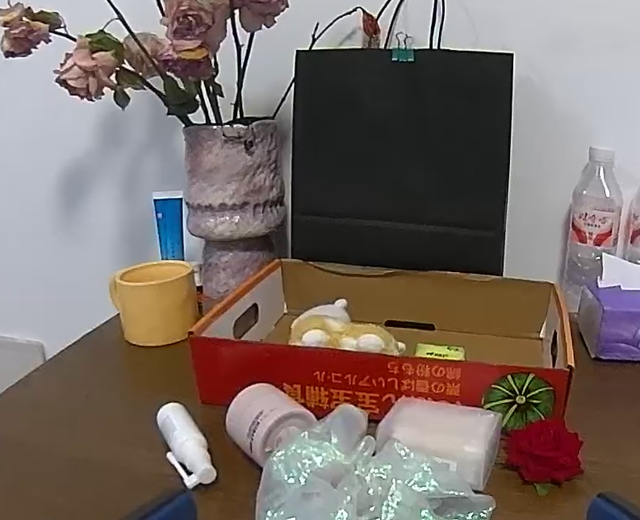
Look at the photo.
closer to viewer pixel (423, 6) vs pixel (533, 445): Pixel (533, 445)
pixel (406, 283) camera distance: 68.3 centimetres
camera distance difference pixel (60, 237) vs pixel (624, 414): 51.9 centimetres
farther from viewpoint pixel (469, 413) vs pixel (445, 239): Pixel (445, 239)
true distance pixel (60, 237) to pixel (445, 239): 69.6 centimetres
